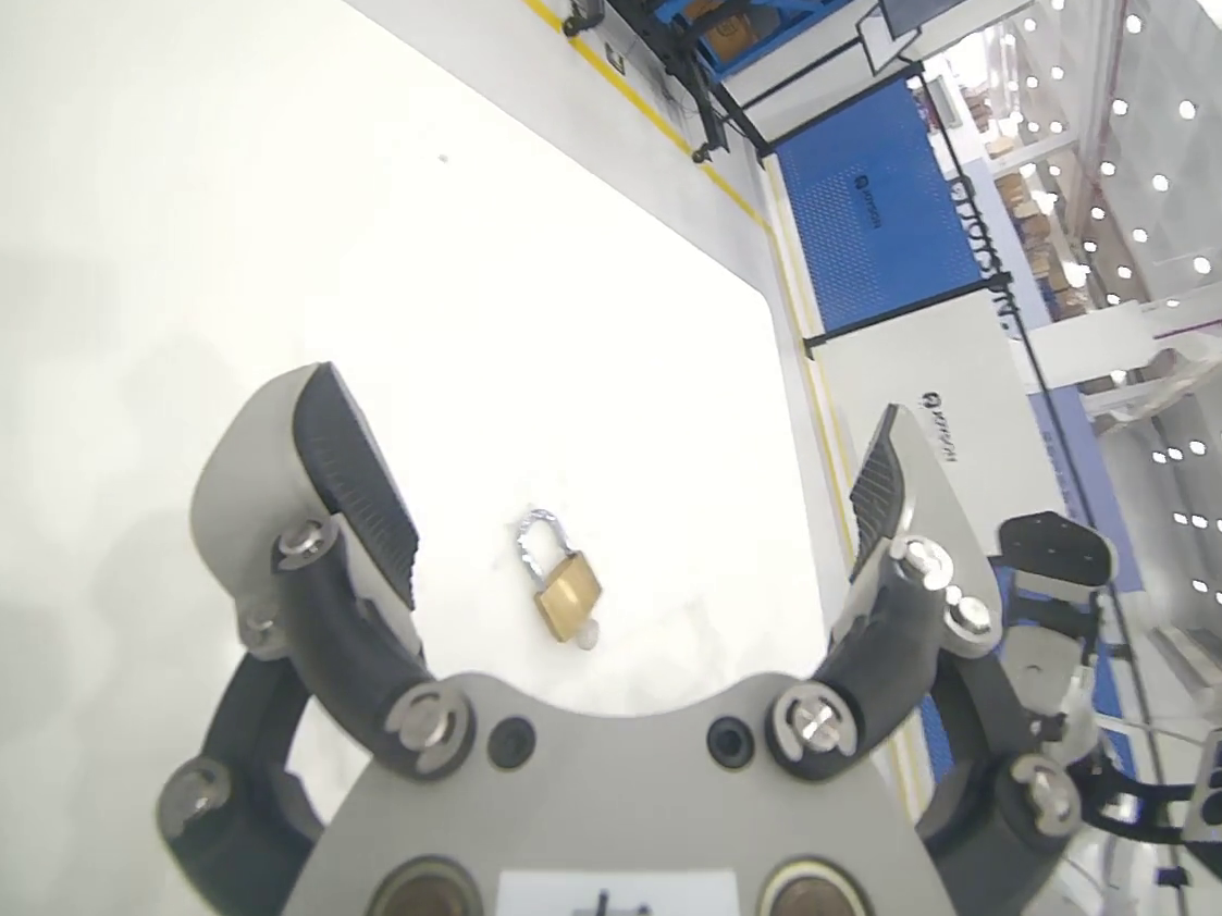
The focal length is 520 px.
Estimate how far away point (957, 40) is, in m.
2.987
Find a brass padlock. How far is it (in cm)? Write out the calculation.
Location: (568, 592)
Endpoints: (538, 591), (589, 565)
Size in pixels = √((589 - 538)² + (591 - 565)²) = 57 px
Real size ≈ 3.6 cm
Distance = focal length × real size / size in pixels = 520 × 3.6 / 57 = 32.8 cm
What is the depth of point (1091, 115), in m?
4.561
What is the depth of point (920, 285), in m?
2.955
